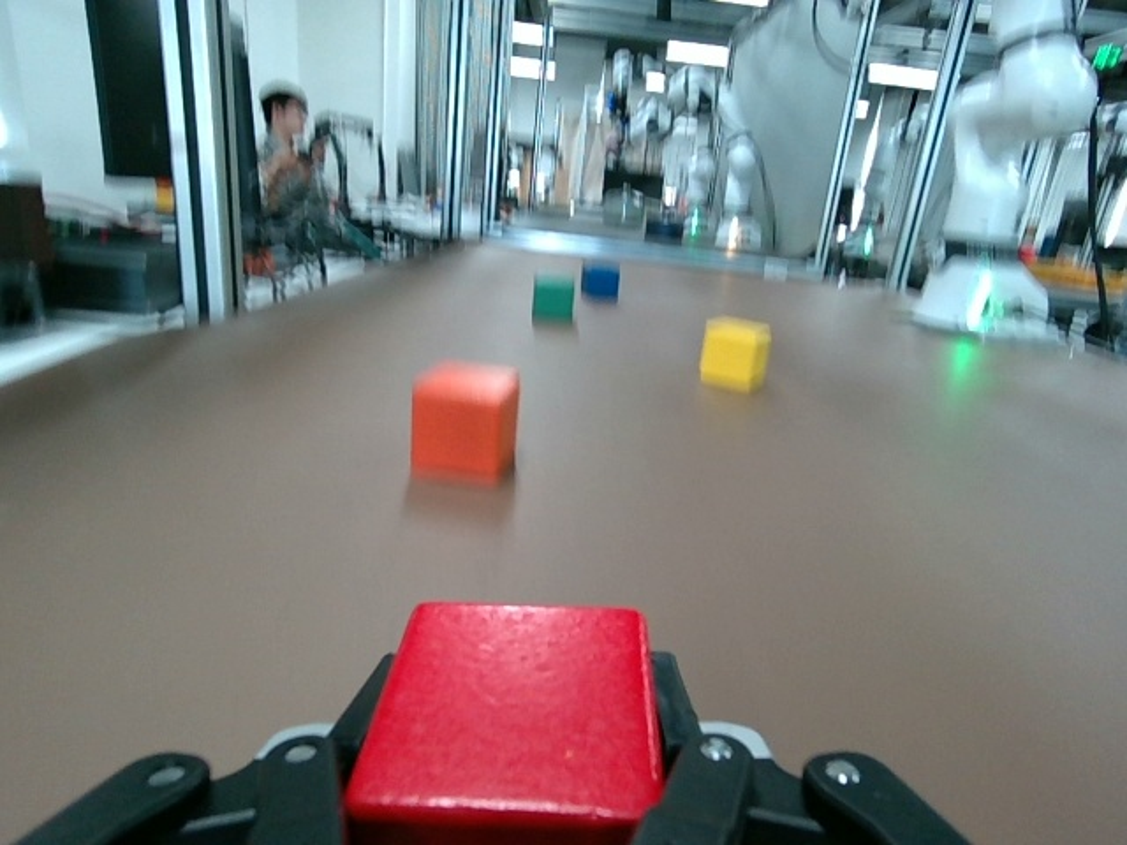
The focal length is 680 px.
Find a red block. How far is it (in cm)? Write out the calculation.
Location: (515, 734)
Edge pixels: (372, 724), (657, 724)
Span in the image = 657 - 372 = 285 px
True span ≈ 4.8 cm
Depth = focal length * true span / span in the image = 680 * 4.8 / 285 = 11.5 cm
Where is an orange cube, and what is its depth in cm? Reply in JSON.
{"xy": [464, 409], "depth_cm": 35.7}
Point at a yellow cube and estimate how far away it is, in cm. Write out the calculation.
Location: (736, 344)
Edge pixels: (702, 348), (766, 360)
Span in the image = sqrt((766 - 702)^2 + (360 - 348)^2) = 65 px
True span ≈ 6.0 cm
Depth = focal length * true span / span in the image = 680 * 6.0 / 65 = 62.8 cm
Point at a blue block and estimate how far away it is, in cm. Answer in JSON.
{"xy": [601, 277], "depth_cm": 106.5}
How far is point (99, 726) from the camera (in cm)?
19.0
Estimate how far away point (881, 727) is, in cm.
22.3
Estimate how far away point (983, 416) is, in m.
0.629
